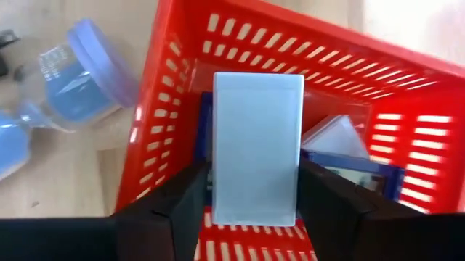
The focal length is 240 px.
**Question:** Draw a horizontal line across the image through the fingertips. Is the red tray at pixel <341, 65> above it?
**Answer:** yes

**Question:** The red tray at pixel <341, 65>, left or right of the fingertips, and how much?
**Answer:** right 4.5 cm

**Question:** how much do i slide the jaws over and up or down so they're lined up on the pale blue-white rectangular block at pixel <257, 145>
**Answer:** right 0.0 cm, up 1.6 cm

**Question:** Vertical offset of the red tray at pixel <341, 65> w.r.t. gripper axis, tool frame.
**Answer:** up 4.4 cm

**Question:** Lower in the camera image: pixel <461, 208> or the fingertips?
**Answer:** pixel <461, 208>

